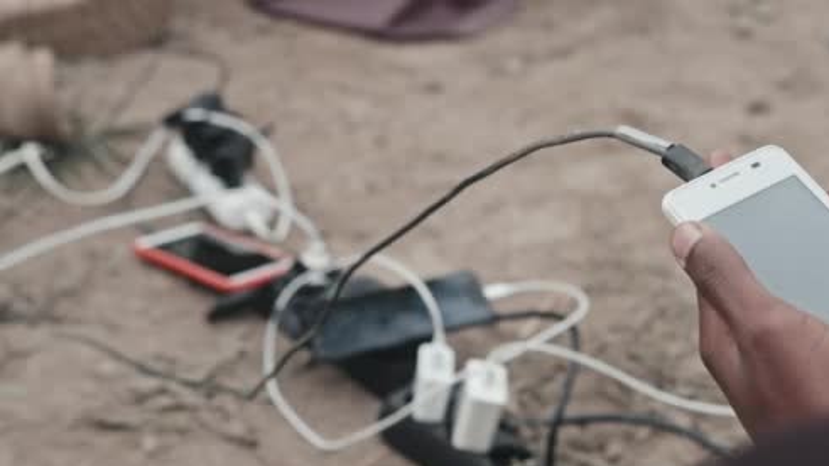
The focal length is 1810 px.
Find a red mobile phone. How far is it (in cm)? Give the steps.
Location: (213, 257)
Edges: (134, 243), (289, 269)
Size in the image = √((289 - 134)² + (269 - 243)²) = 157 px
True size ≈ 11.5 cm
Distance from the camera = focal length × true size / size in the image = 1810 × 11.5 / 157 = 132.6 cm
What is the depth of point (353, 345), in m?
1.217
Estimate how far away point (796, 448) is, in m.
0.687
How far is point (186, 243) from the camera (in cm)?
135.3
